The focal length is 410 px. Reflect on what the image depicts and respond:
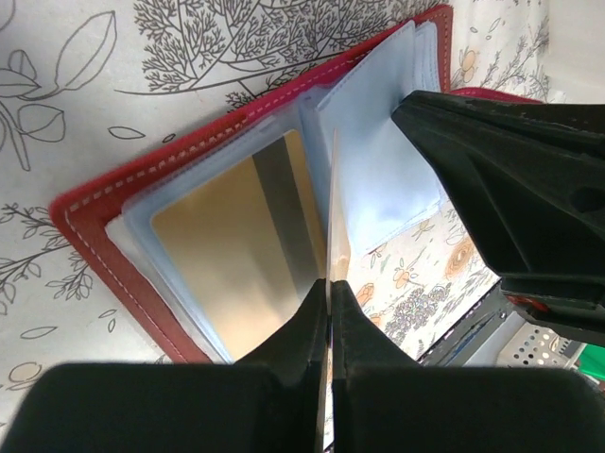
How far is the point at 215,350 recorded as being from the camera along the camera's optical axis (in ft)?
0.513

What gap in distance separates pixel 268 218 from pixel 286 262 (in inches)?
0.94

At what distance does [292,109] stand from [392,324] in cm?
19.6

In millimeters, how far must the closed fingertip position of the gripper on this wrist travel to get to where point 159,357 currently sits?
70

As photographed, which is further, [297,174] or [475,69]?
[475,69]

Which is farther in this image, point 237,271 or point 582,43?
point 582,43

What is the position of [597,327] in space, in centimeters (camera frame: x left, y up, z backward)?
(-9.4, -3.2, -12.1)

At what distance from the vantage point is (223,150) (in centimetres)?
12.3

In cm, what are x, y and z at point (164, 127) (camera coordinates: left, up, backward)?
(3.7, 2.7, -11.4)

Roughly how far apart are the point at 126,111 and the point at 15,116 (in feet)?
0.074

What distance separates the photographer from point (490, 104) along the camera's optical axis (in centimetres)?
13.4

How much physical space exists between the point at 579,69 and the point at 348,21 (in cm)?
17.8

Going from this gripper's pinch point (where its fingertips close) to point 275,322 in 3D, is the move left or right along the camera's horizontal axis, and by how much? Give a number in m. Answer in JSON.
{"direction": "left", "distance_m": 0.022}

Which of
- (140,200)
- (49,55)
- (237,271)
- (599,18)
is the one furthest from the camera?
(599,18)

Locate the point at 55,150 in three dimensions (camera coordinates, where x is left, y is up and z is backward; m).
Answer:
(0.058, 0.018, -0.100)

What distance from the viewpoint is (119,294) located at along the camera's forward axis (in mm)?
129

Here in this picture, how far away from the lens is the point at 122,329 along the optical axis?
138 millimetres

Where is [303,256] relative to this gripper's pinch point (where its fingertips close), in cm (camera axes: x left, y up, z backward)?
(1.0, 0.8, -1.6)

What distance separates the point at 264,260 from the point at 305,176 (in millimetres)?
34

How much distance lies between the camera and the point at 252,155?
0.129m

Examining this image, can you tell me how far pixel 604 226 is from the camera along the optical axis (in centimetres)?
9.7

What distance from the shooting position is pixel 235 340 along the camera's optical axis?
0.519ft

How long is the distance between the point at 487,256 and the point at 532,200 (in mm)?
35

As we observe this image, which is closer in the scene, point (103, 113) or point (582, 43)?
point (103, 113)

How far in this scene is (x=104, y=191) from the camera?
0.111 meters

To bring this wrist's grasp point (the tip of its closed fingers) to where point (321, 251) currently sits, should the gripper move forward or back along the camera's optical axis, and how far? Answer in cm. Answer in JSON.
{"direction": "forward", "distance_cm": 2.2}

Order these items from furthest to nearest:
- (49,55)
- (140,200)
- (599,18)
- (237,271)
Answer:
(599,18)
(237,271)
(140,200)
(49,55)
